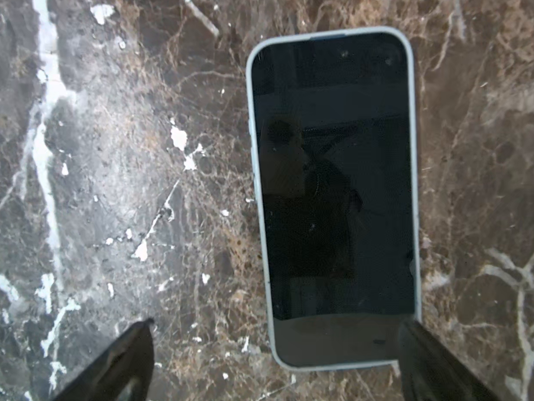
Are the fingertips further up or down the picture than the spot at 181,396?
Up.
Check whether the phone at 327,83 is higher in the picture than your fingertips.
Yes.
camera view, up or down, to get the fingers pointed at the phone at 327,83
Up.
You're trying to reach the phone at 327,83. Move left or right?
Right.
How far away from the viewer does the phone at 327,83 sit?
0.136 m.
